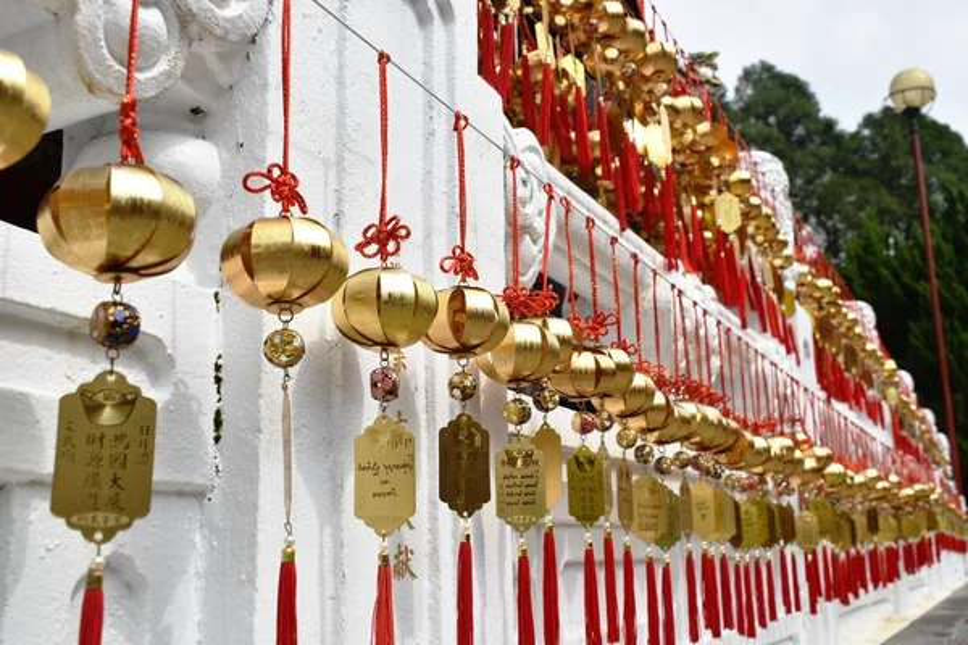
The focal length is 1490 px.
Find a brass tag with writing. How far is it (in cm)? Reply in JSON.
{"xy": [104, 457], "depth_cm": 70.4}
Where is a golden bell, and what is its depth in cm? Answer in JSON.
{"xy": [118, 221], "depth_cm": 69.5}
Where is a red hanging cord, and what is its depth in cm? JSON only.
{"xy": [386, 226], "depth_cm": 89.0}
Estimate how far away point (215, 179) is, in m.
0.88
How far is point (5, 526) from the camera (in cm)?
75.1
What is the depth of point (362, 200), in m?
0.95
